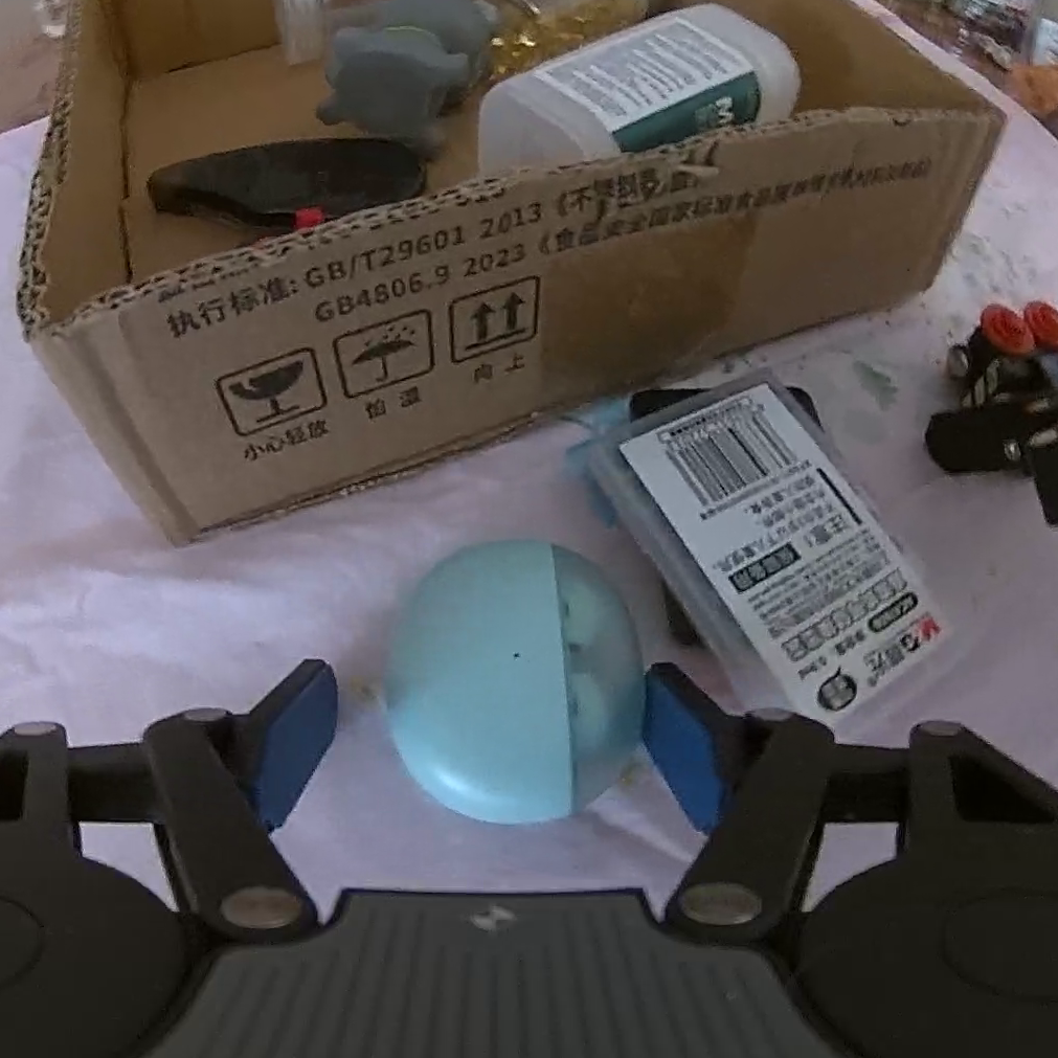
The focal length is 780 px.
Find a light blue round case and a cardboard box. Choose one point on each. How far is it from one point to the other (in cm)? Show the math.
Light blue round case: pixel (517, 680), depth ≈ 13.7 cm
Cardboard box: pixel (605, 261), depth ≈ 15.7 cm
Offset in the image plane ≈ 8.4 cm
Depth offset = 15.7 - 13.7 = 2.0 cm
Total distance = √(offset in the image plane² + depth offset²) = √(8.4² + 2.0²) = 8.6 cm
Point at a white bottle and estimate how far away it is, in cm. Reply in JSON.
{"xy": [635, 76], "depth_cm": 16.1}
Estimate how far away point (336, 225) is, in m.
0.13
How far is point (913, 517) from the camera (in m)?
0.19
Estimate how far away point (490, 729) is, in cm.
13.3
